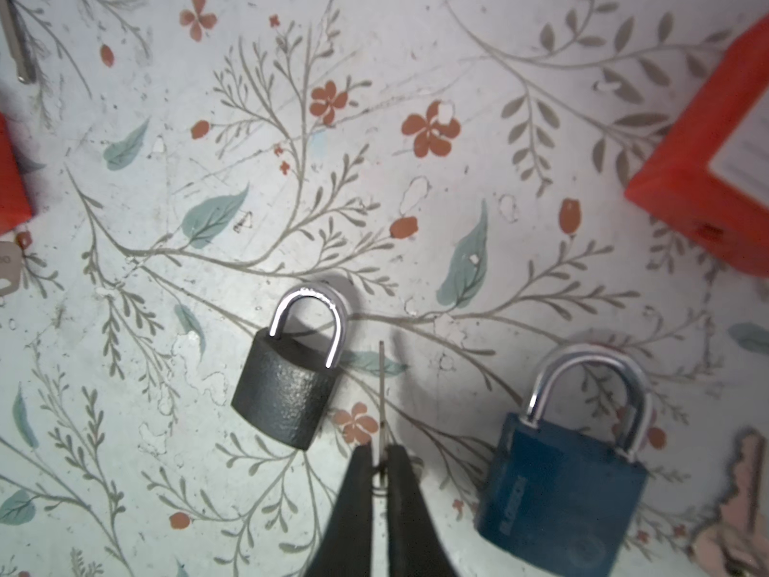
Measured from the camera, the key seen at (735, 549) is 9.3 cm away.
To grasp the padlock seen at (289, 375), the gripper must open about 3.1 cm.
The straight-line distance between the key seen at (735, 549) and the padlock seen at (289, 375) is 13.9 cm.
